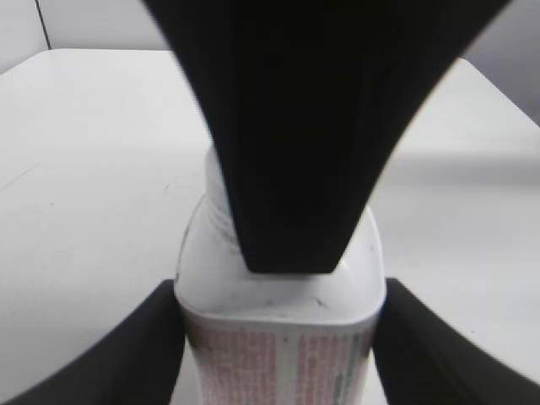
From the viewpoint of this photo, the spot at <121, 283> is 23 cm away.
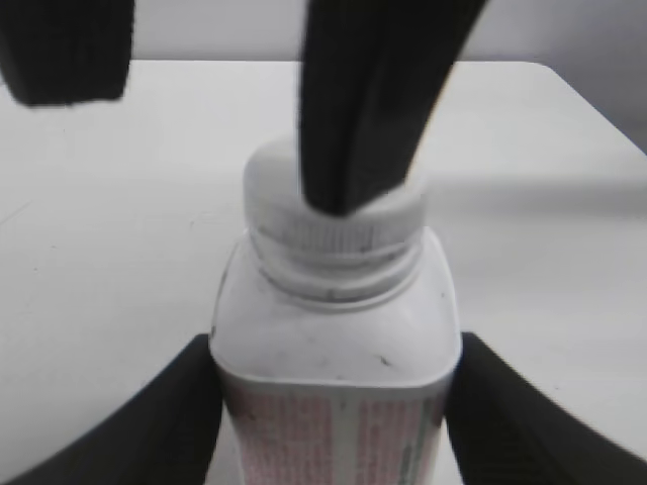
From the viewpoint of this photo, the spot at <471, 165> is 37 cm away.
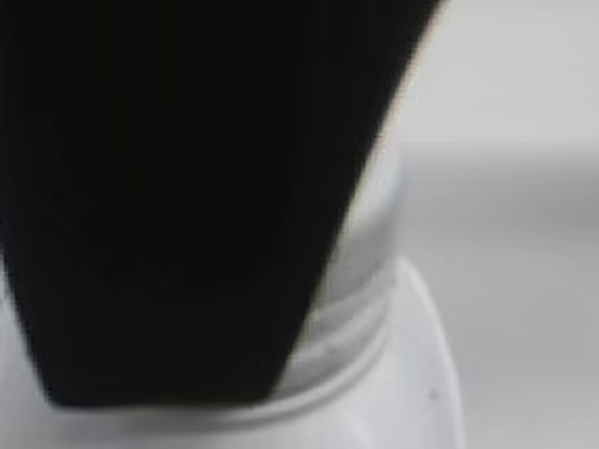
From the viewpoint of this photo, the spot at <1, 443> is 10 cm away.
